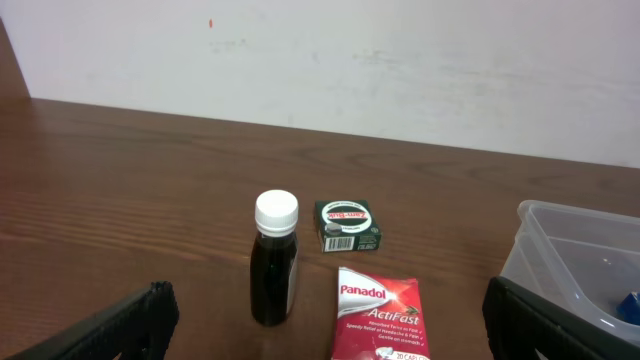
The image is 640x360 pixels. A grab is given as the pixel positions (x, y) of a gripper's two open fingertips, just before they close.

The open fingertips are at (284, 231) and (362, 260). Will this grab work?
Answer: No

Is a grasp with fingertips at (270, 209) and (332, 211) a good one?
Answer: No

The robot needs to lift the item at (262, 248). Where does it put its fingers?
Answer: [[240, 237], [310, 238]]

